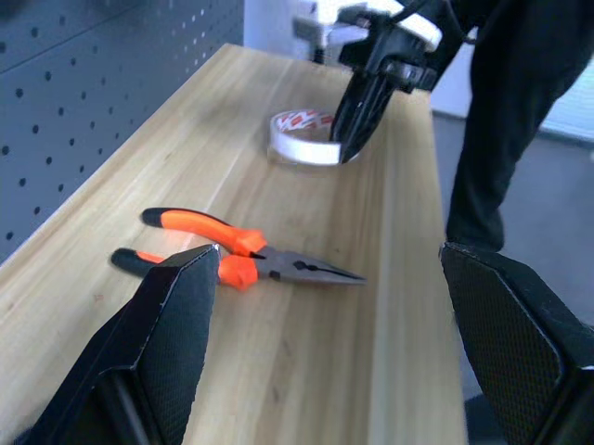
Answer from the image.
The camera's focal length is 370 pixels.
depth reading for the surface at (377, 108) - 30 cm
the surface at (484, 370) / the surface at (519, 138) distance - 78 cm
farther from viewpoint the surface at (484, 370) vs the surface at (11, 230) - The surface at (11, 230)
the surface at (162, 64) range from camera - 36 cm
more distant: the surface at (519, 58) or the surface at (519, 138) - The surface at (519, 138)
the surface at (309, 432) depth (from camera) - 18 cm
